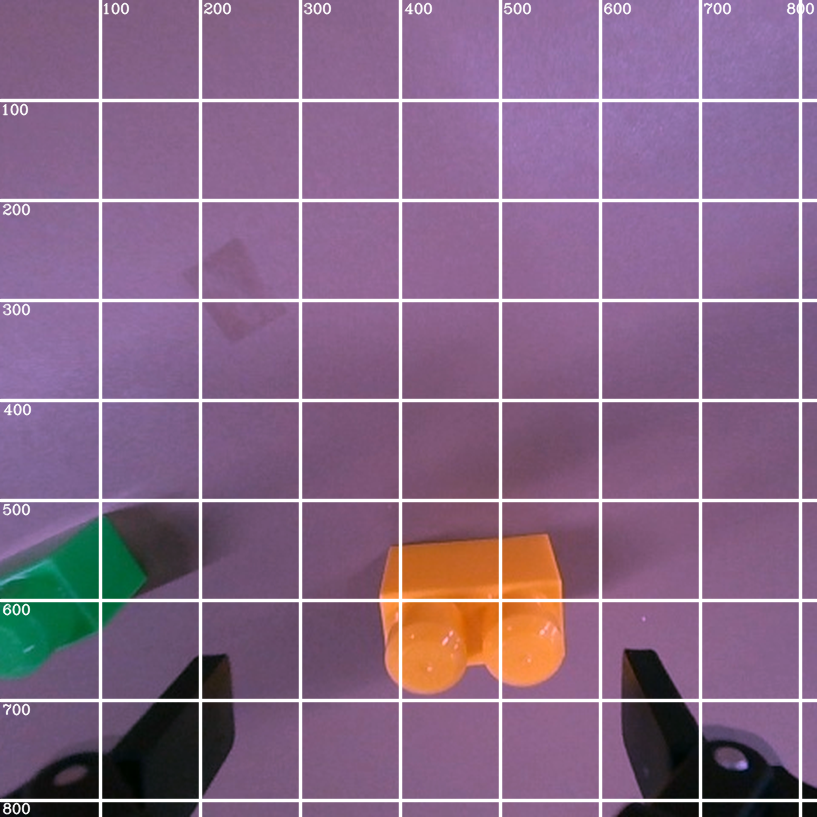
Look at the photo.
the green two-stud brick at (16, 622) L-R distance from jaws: left: 5.1 in
